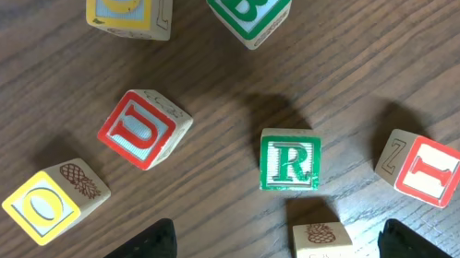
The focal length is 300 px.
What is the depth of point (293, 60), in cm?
17.1
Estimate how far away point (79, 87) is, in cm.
17.2
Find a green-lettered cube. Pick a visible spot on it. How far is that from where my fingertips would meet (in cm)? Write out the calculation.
Where the fingertips would meet: at (272, 236), depth: about 9.5 cm
Green-lettered cube: at (290, 146), depth: about 14.7 cm
Ahead = object depth - fingertip depth = 14.7 - 9.5 = 5.2 cm
Right of the fingertips: about 0.8 cm
Down from the fingertips: about -2.5 cm
Straight-line distance = sqrt(ahead^2 + right^2 + down^2) = sqrt(5.2^2 + 0.8^2 + (-2.5)^2) = 5.8 cm
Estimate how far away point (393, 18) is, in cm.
16.9
